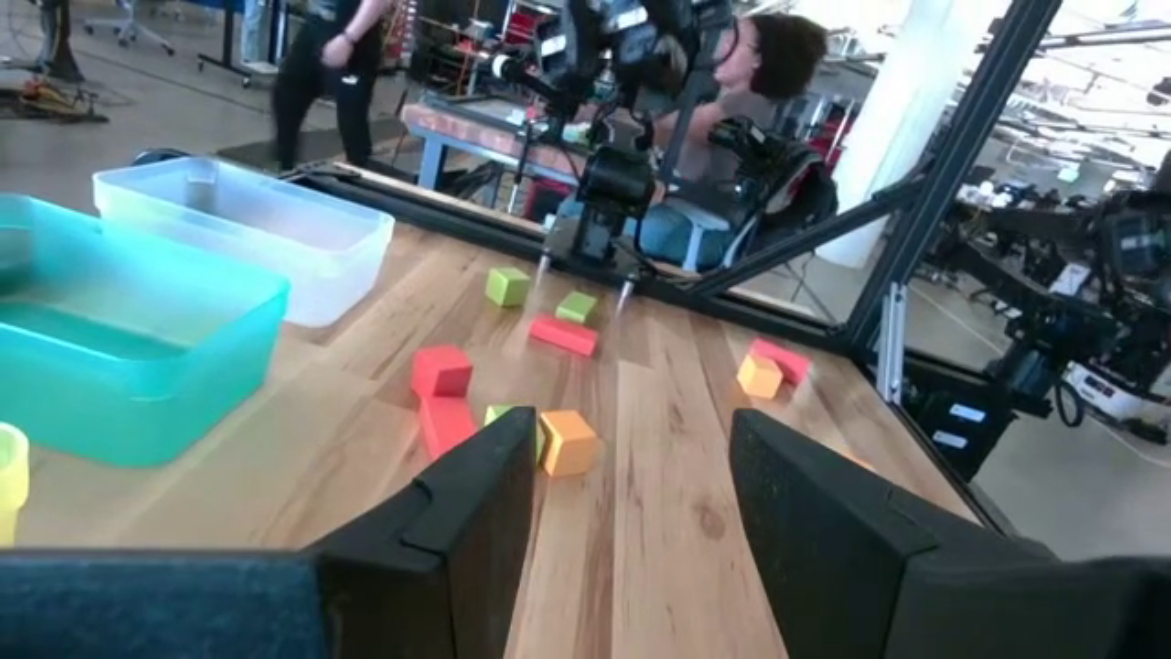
Question: is the orange block at (571, 438) more than 44 mm across
Answer: No.

Question: Vertical direction only, in the image: which way is the orange block at (571, 438) from the green block at (505, 277), up or down?
Answer: Down.

